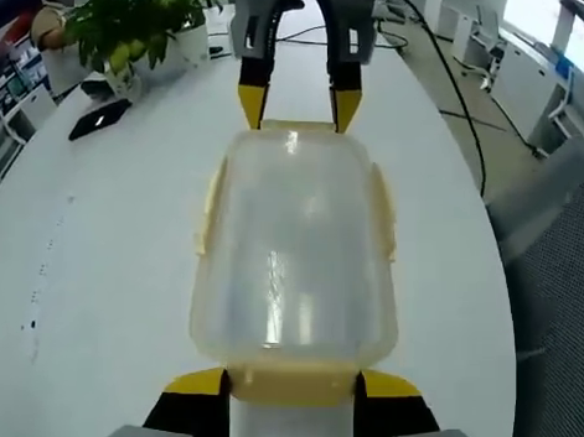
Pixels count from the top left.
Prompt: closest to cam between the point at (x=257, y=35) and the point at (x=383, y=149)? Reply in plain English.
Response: Pretty sure it's the point at (x=257, y=35).

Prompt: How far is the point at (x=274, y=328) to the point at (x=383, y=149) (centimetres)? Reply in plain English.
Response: Looks like 26.3 cm.

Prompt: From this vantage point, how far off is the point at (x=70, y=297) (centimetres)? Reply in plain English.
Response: It's about 22.2 cm away.

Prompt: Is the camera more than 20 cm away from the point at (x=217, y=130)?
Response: yes

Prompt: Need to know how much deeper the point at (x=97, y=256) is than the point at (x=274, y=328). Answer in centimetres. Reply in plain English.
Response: About 9.2 cm.

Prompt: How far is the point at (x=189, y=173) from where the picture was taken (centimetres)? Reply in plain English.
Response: It's 31.1 cm away.

